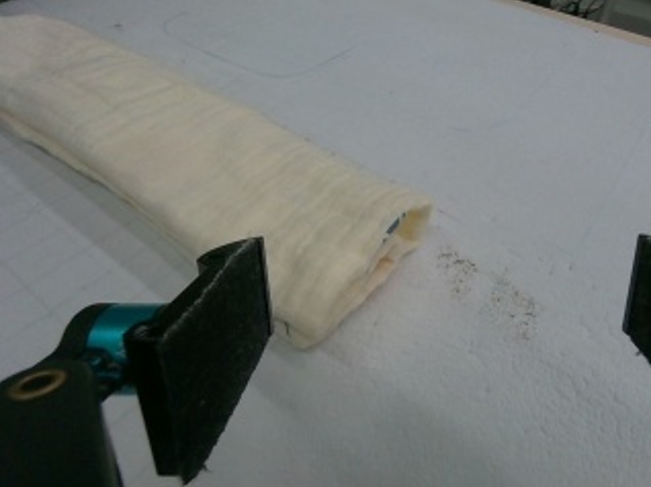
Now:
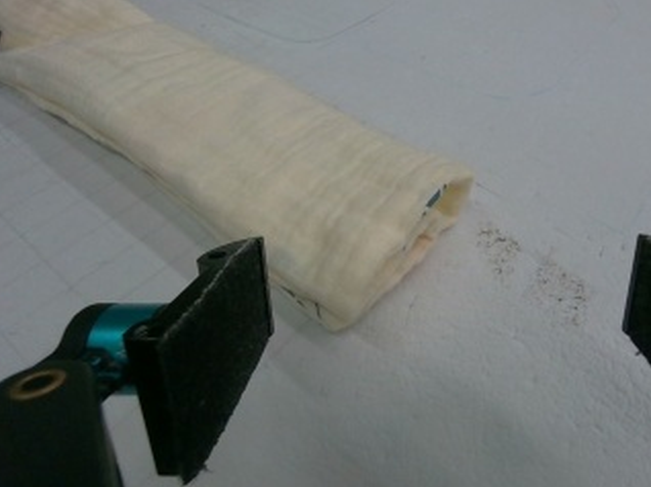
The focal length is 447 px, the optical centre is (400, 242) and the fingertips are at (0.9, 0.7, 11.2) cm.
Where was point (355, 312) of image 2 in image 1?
[321, 330]
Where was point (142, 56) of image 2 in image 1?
[131, 92]
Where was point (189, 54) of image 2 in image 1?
[173, 90]
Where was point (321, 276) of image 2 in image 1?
[290, 298]
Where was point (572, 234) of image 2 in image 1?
[524, 255]
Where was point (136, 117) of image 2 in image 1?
[122, 151]
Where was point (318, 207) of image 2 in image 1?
[289, 236]
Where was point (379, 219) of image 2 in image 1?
[344, 246]
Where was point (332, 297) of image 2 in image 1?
[299, 317]
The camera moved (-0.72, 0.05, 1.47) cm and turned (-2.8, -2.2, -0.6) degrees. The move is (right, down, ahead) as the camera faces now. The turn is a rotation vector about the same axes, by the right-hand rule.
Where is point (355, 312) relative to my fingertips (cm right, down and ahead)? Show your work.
Match in image 1: (321, 330)
Lens distortion: small
With the camera's turn undone = (321, 330) rotated by (2.8, 2.2, 0.6) degrees = (338, 306)
Shift in x = 338 - 355 = -17 px
Pixels from centre = 338 - 400 = -62 px
Depth = (focal length * move right - pixels from centre * move ahead) / shift = (447 * (-0.72) - (-62) * 1.47) / (-17) = (-321.84 - (-91.14)) / (-17) = -230.7 / (-17) = 13.6 cm
Right of the camera = (x - centre x) * depth / focal length = (355 - 400) * 13.6 / 447 = -1.4 cm
Down from the camera = (y - centre y) * depth / focal length = (312 - 242) * 13.6 / 447 = 2.1 cm
From the fingertips = (right, down, depth) - fingertips = (-1.4, 2.1, 13.6) - (0.9, 0.7, 11.2) = (-2.3, 1.4, 2.4) cm
Would closing now pinch that exact spot? no
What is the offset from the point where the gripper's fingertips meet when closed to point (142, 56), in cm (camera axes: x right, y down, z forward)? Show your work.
Match in image 1: (131, 92)
Lens distortion: small, but there's too little parallax to triangulate reliably
Depth by eye ≈ 21.3 cm
Right of the camera ≈ -12.5 cm
Down from the camera ≈ -9.0 cm
From the fingertips = (right, down, depth) - fingertips = (-12.5, -9.0, 21.3) - (0.9, 0.7, 11.2) = (-13.4, -9.7, 10.1) cm
Would closing now pinch that exact spot? no
